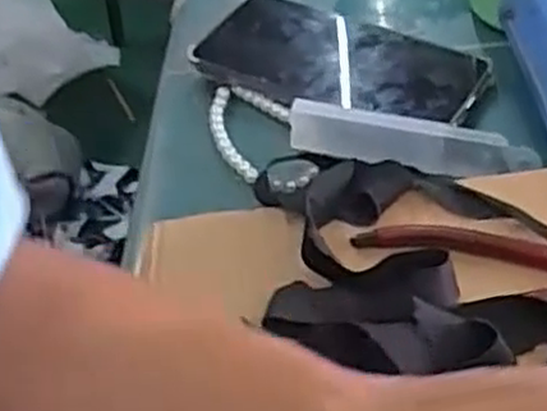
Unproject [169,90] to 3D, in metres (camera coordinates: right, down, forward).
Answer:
(-0.061, -0.070, 0.532)

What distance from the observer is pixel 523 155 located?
0.420m

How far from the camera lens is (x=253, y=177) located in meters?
0.455

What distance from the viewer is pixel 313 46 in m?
0.511

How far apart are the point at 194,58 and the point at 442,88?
0.485ft

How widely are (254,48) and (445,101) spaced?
0.123 meters

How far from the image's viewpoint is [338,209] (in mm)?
411

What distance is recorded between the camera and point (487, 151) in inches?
16.77

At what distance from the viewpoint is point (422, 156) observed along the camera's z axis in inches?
16.98

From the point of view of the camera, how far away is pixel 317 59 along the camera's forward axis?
19.34 inches

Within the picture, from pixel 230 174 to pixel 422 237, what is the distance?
0.415 feet

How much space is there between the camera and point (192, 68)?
52.4cm

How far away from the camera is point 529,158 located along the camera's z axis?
1.377ft

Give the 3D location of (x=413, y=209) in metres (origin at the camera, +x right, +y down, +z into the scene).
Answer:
(0.066, 0.001, 0.401)

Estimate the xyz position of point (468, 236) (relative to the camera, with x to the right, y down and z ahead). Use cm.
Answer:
(8.7, 1.3, 38.0)

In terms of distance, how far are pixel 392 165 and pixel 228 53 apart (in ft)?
0.489

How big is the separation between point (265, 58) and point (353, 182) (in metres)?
0.134

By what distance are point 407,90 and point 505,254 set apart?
0.137 m
